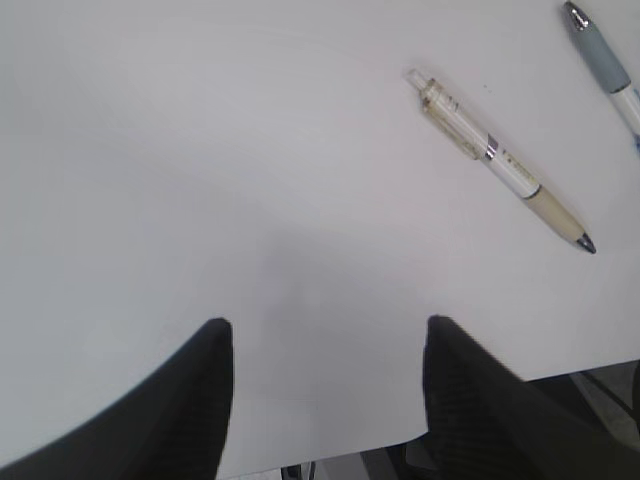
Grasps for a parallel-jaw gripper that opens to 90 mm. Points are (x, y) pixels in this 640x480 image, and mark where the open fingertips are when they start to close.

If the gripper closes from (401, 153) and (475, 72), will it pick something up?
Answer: No

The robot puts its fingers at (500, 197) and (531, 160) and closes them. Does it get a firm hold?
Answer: Yes

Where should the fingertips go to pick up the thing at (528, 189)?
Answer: [[489, 196], [530, 149]]

